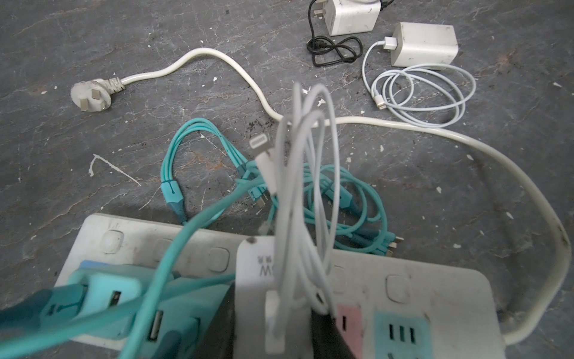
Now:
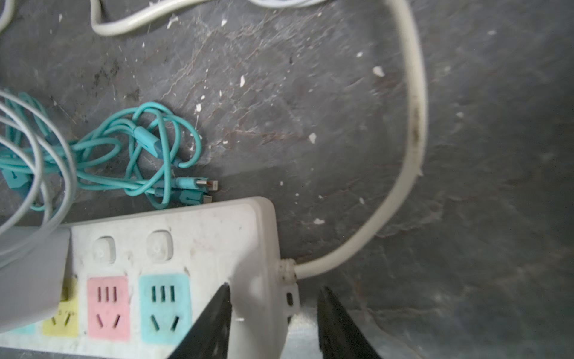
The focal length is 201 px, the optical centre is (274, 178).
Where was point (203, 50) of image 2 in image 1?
[348, 125]
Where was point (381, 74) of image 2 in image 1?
[472, 158]
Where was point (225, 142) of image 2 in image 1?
[374, 185]
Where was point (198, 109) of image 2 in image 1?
[349, 161]
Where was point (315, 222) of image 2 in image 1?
[454, 246]
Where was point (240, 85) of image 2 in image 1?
[381, 150]
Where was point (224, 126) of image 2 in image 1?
[371, 174]
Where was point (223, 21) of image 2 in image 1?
[362, 111]
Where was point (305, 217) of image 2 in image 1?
[446, 243]
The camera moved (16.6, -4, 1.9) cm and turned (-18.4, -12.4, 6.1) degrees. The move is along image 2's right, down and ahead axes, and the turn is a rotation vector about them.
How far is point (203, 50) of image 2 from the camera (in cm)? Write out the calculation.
Same point in image 1: (348, 125)
Lens distortion: small, but non-square pixels can throw off triangulation
Depth by eye: about 14.8 cm
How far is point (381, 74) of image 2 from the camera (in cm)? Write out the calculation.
Same point in image 1: (472, 158)
Lens distortion: small
With the camera's turn undone = (472, 158) rotated by (18.4, 12.4, -6.1) degrees = (614, 33)
Disparity in x = 614 - 381 = 233 px
Pixels from centre = 614 - 274 = 340 px
Depth = (focal length * move right - pixels from centre * move ahead) / disparity = (201 * 16.6 - 340 * 1.9) / 233 = (3336.6 - 646) / 233 = 2690.6 / 233 = 11.5 cm
